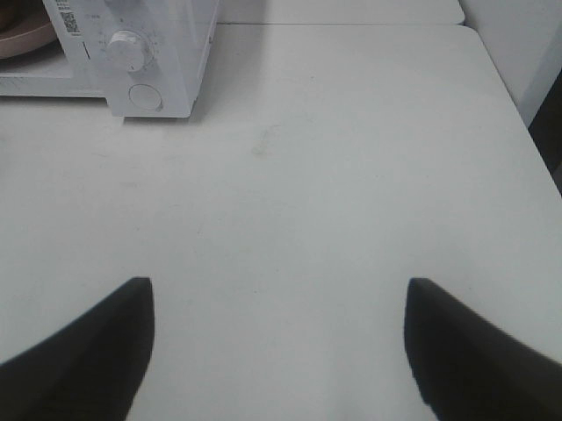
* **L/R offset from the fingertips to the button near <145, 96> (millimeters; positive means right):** -144
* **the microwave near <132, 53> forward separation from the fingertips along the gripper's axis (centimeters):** 36
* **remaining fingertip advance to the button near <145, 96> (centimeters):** 40
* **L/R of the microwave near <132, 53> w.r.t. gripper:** left
